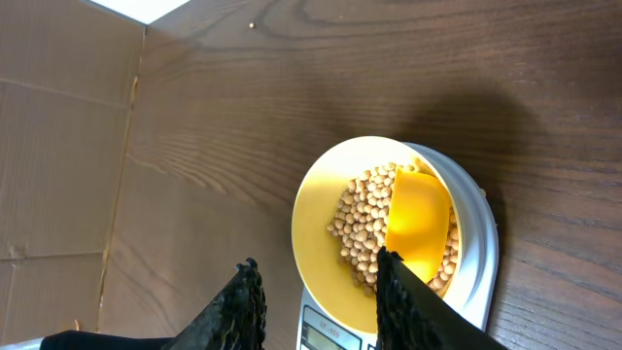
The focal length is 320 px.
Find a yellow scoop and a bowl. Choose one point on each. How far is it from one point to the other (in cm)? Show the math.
Yellow scoop: pixel (418, 227), depth ≈ 18.0 cm
Bowl: pixel (362, 154), depth ≈ 21.3 cm
Offset across the image ≈ 5.2 cm
Depth offset = 21.3 - 18.0 = 3.3 cm
Distance = sqrt(offset across the image^2 + depth offset^2) = sqrt(5.2^2 + 3.3^2) = 6.2 cm
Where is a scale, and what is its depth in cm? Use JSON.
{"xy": [325, 334], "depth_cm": 28.2}
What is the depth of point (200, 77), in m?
0.554
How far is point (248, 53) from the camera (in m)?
0.454
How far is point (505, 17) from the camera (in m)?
0.225
